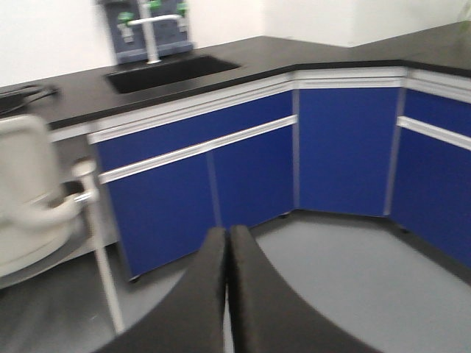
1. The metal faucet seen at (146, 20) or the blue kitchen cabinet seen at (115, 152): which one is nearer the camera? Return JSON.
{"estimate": "blue kitchen cabinet"}
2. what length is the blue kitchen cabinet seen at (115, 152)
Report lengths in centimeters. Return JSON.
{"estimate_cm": 73.3}
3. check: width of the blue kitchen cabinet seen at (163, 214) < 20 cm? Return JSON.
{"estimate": false}
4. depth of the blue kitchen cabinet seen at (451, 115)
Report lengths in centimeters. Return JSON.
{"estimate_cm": 117.2}
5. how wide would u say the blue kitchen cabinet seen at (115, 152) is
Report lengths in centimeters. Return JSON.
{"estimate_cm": 9.5}
